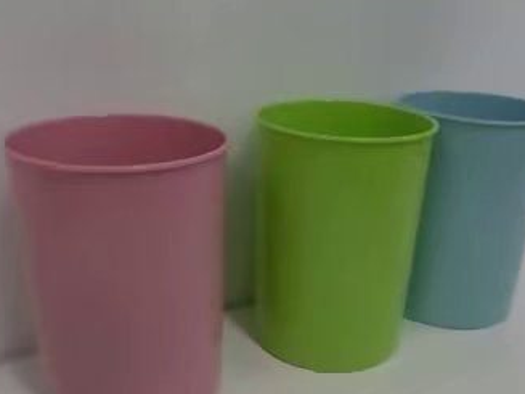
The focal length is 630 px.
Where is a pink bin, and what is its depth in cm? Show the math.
Pixel: (121, 274)
Edge pixels: (26, 277), (222, 277)
Size in pixels = 222 - 26 = 196 px
Physical size ≈ 14.6 cm
Depth = focal length × physical size / size in pixels = 630 × 14.6 / 196 = 46.9 cm
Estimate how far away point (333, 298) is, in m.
0.563
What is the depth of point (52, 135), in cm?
50.7
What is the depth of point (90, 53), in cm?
52.2
